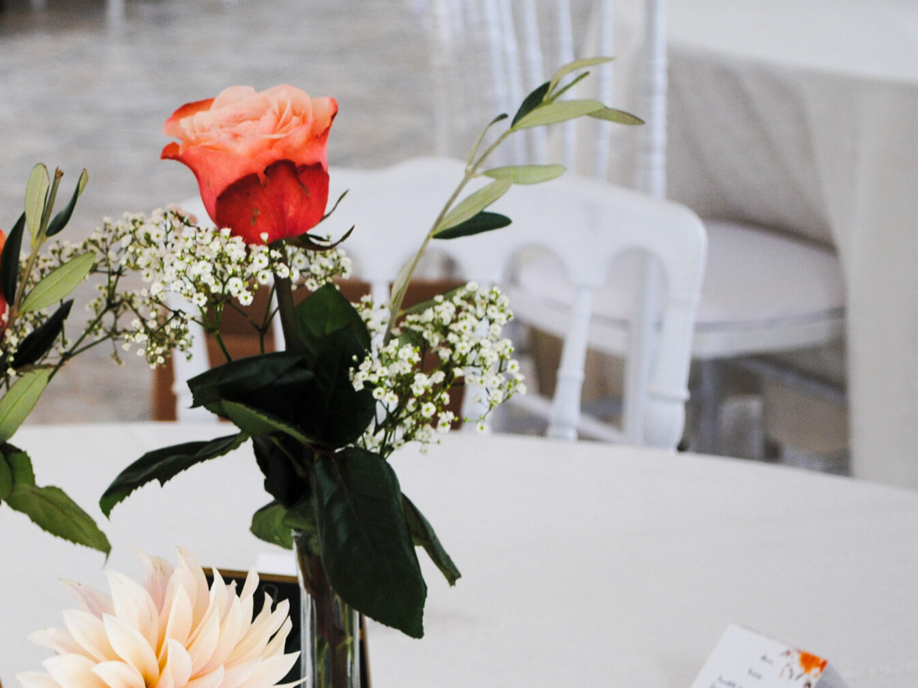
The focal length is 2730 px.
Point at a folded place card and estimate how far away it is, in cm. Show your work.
Location: (762, 684)
Edges: (693, 683), (850, 686)
Apparent size = √((850 − 693)² + (686 − 683)²) = 157 px
True size ≈ 7.6 cm
Depth = focal length × true size ÷ apparent size = 2730 × 7.6 ÷ 157 = 132.2 cm
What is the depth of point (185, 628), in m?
1.028
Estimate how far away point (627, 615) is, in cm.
141.5
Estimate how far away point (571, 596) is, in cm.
143.9
